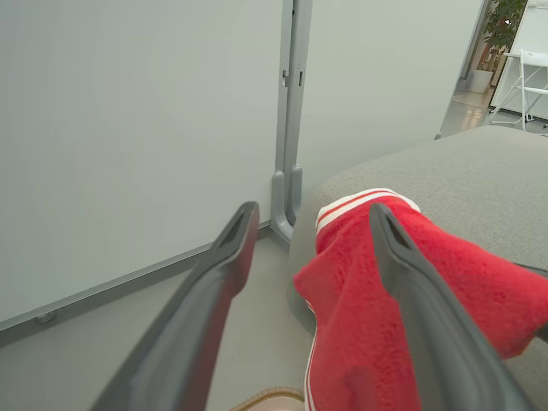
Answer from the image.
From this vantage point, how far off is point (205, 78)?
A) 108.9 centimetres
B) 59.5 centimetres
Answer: B
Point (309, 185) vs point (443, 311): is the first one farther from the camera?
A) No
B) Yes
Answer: B
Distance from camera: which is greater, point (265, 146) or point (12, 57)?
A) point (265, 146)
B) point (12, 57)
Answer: A
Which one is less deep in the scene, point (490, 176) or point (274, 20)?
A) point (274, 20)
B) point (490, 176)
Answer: B
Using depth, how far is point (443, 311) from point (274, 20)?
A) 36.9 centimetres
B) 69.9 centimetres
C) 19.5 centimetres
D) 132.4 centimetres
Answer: B
